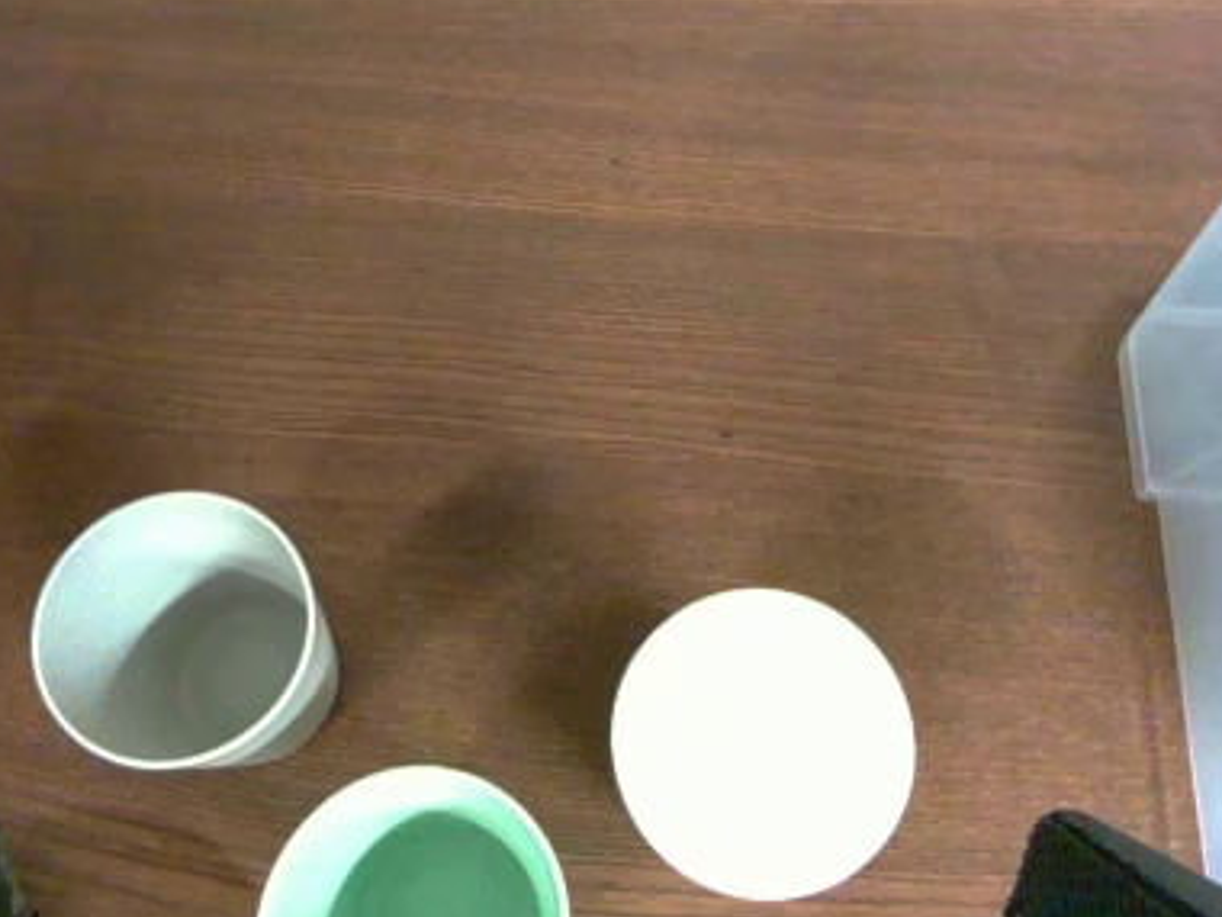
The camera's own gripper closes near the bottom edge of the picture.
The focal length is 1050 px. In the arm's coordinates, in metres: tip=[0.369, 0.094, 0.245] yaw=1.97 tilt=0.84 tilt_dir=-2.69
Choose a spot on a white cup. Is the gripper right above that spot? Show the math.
White cup: pixel (188, 674)
Going straight down, the gripper lands at: (562, 904)
Error right in the image: about -0.133 m
Error up in the image: about 0.074 m
Image right, in the arm's axes = (cos(yaw), sin(yaw)) = (cos(1.97), sin(1.97)) = (-0.389, 0.921)
Image up, in the arm's axes = (-sin(yaw), cos(yaw)) = (-0.921, -0.389)
Move = error right * image right + error up * image up = -0.133 * (-0.389, 0.921) + 0.074 * (-0.921, -0.389) = (-0.016, -0.151) m
Target = tip + move = (0.369, 0.094) + (-0.016, -0.151) = (0.353, -0.057) m
Distance to move = sqrt((-0.016)^2 + (-0.151)^2) = 0.152 m
Lined up (within 0.02 m)? 0.152 >= 0.02, so no
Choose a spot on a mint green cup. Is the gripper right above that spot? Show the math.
Mint green cup: pixel (416, 902)
Going straight down, the gripper lands at: (562, 904)
Error right in the image: about -0.048 m
Error up in the image: about 0.001 m
Image right, in the arm's axes = (cos(yaw), sin(yaw)) = (cos(1.97), sin(1.97)) = (-0.389, 0.921)
Image up, in the arm's axes = (-sin(yaw), cos(yaw)) = (-0.921, -0.389)
Move = error right * image right + error up * image up = -0.048 * (-0.389, 0.921) + 0.001 * (-0.921, -0.389) = (0.018, -0.045) m
Target = tip + move = (0.369, 0.094) + (0.018, -0.045) = (0.387, 0.049) m
Distance to move = sqrt(0.018^2 + (-0.045)^2) = 0.048 m
Lined up (within 0.02 m)? 0.048 >= 0.02, so no
